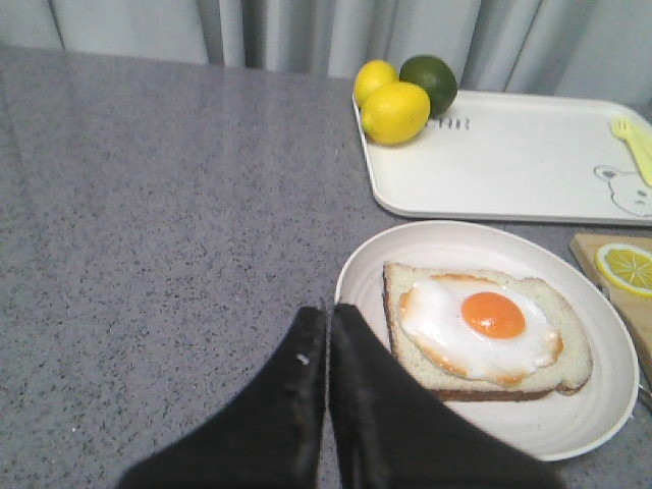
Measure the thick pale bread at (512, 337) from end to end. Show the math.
Actual span ~ 13.5 cm
Edges: (389, 328), (588, 343)
Span in pixels = sqrt((588 - 389)**2 + (343 - 328)**2) = 200 px
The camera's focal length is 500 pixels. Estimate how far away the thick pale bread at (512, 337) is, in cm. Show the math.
Distance from the camera = focal length * actual span / span in pixels = 500 * 13.5 / 200 = 33.8 cm
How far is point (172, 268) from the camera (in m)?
0.376
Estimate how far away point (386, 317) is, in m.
0.353
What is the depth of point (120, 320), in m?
0.335
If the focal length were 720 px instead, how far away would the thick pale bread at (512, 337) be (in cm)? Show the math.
Distance from the camera = focal length * actual span / span in pixels = 720 * 13.5 / 200 = 48.6 cm
